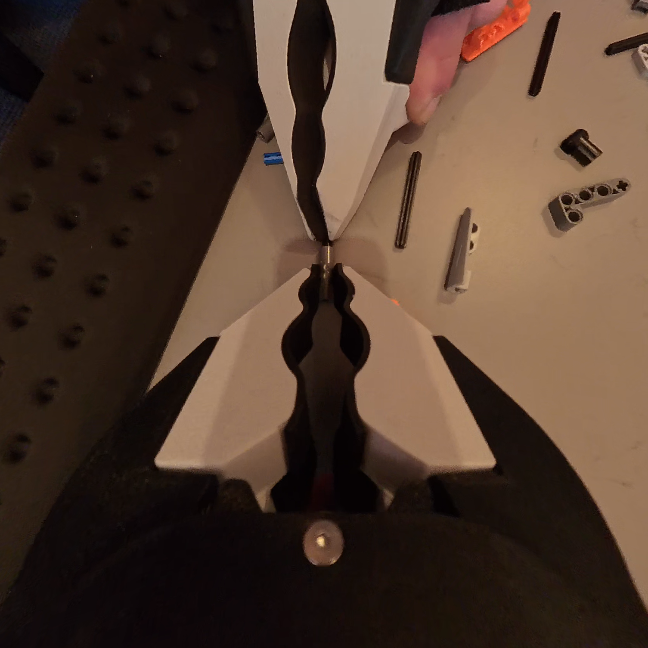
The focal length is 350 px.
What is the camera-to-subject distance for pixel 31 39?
6.64 inches

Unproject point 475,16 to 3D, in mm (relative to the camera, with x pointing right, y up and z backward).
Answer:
(55, 111, -118)

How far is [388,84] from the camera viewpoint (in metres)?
0.099

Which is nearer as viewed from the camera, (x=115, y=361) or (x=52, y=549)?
(x=52, y=549)

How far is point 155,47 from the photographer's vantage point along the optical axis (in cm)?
15.0

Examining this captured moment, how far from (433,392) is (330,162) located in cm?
8.8

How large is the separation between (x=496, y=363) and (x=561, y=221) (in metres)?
0.068

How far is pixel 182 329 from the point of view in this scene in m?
0.155

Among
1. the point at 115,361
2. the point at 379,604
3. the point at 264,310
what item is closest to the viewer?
the point at 379,604

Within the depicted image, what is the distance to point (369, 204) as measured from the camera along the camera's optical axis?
15.8cm

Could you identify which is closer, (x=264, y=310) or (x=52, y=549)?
(x=52, y=549)

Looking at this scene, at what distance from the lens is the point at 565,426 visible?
0.142 metres

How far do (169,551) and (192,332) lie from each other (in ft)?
0.374

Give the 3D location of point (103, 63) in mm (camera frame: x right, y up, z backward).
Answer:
(-99, 118, -151)

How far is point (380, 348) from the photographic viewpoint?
0.091m

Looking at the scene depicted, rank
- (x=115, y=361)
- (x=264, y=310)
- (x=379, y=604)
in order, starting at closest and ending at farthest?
(x=379, y=604)
(x=264, y=310)
(x=115, y=361)

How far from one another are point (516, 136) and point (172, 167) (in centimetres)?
15.8

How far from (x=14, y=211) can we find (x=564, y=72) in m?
0.260

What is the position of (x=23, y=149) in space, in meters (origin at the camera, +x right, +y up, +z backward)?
(-0.130, 0.076, -0.147)

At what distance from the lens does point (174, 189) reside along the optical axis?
14.3 cm

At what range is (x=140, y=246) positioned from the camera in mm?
140

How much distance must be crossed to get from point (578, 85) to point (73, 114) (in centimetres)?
23.6
